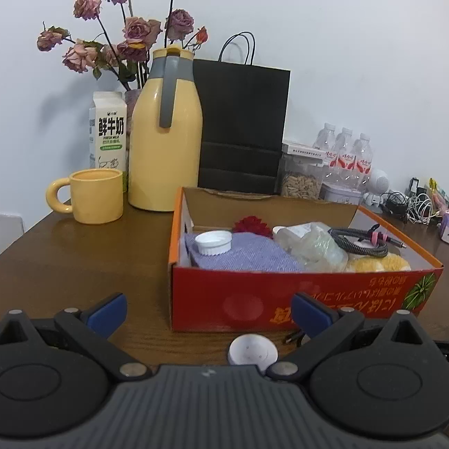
In a largest-first ranking, would it be wrong to place the white cap at (214, 241) behind the yellow mug?
no
From the camera's perspective, is 'to the left of the yellow mug' a wrong description of where the yellow thermos jug is?
yes
Should someone behind the camera, looking the same way, grab the milk carton at (108, 131) with their right or left hand if they want to reach across their body?
right
Suppose one were moved onto the camera's line of sight to the other, both keeping their distances. Which of the yellow thermos jug or the white cap at (214, 241) would be blocked?
the yellow thermos jug
If someone wrote a plus sign in front of their answer for the length of the yellow mug minus the length of the white cap at (214, 241), did they err?
no
